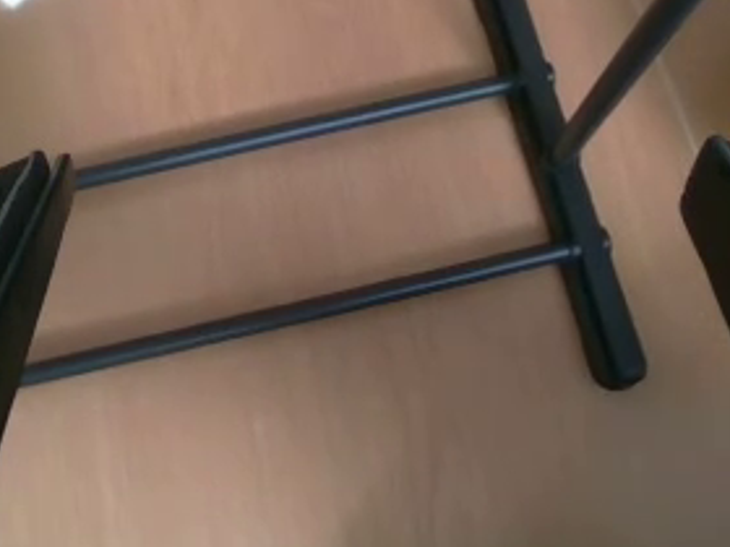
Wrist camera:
- the depth at the spot at (694,76)? Reply in plain English.
- The distance between the lens and the spot at (694,76) is 32.7 in.
- the depth at the spot at (616,123)? Reply in plain English.
- The spot at (616,123) appears at a camera distance of 32.1 in.
- What's the range from the camera to the spot at (426,532)? Reply in plain English.
- The spot at (426,532) lies at roughly 28.7 in from the camera.
- Find the distance between the spot at (616,123) and the spot at (329,480). Reply in plain English.
- A straight line from the spot at (616,123) to the spot at (329,480) would be 16.6 in long.
- Estimate the camera's range to the spot at (102,313). Reply in plain English.
- The spot at (102,313) lies at roughly 30.1 in from the camera.
